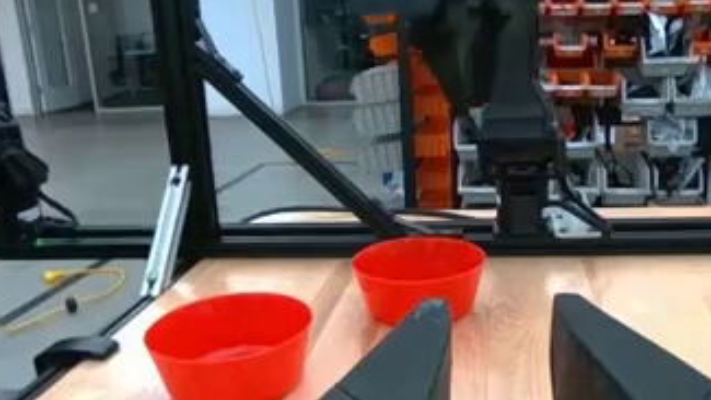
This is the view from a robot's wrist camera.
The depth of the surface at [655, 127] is 2.04 m.
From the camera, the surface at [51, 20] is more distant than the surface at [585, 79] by 2.64 m.
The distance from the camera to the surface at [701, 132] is 2.05 m.
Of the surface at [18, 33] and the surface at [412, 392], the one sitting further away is the surface at [18, 33].
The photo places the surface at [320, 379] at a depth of 0.52 m.
